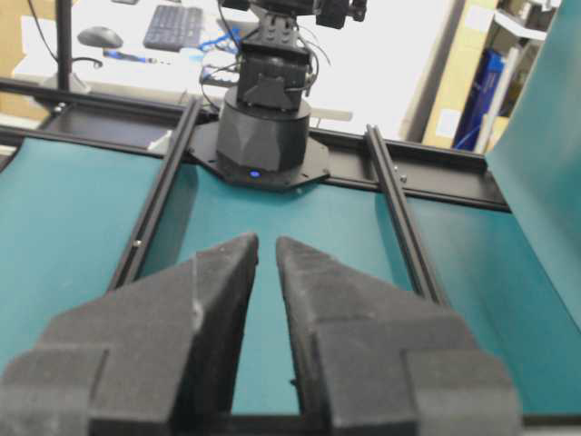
> Point (x=339, y=361) or point (x=48, y=144), which one's closer?
a: point (x=339, y=361) b: point (x=48, y=144)
a
> Please tell me the depth of point (x=556, y=407) as seen from the camera.
a: 0.540 m b: 1.168 m
a
> Point (x=34, y=339) closer than point (x=487, y=320)?
a: No b: Yes
b
